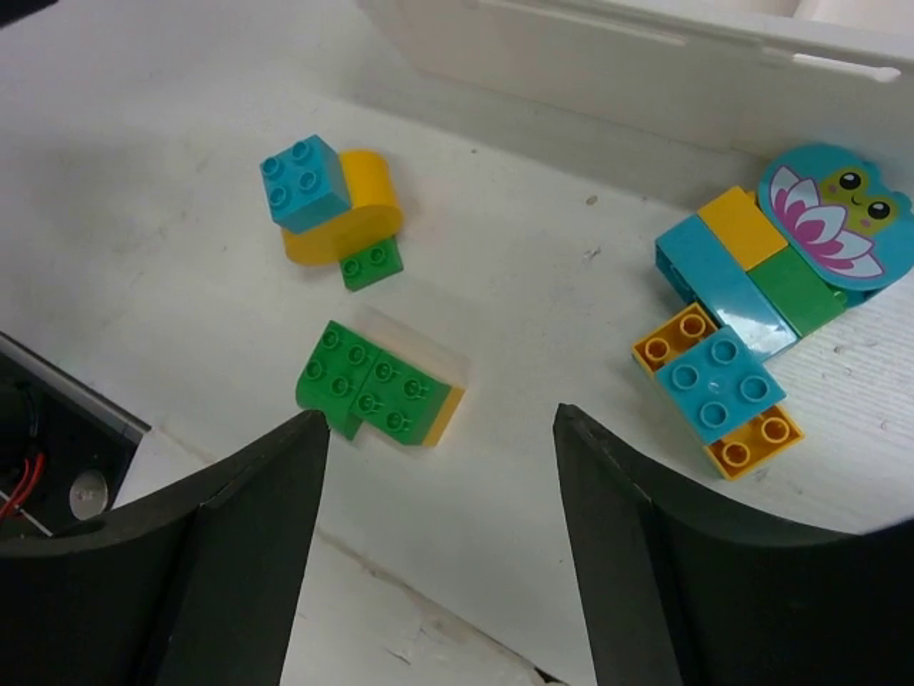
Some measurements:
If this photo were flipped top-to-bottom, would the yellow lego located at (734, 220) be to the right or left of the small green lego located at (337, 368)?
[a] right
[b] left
a
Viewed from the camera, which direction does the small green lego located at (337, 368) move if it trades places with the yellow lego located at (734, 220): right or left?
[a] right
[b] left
a
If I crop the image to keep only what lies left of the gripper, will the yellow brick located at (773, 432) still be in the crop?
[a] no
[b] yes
a
